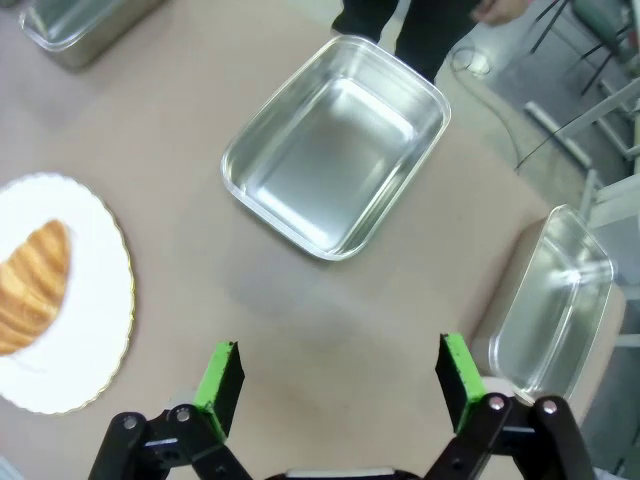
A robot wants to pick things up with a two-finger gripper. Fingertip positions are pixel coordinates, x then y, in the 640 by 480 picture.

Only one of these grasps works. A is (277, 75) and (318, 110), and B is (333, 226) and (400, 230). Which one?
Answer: A

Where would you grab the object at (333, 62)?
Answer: [[268, 84], [316, 112]]

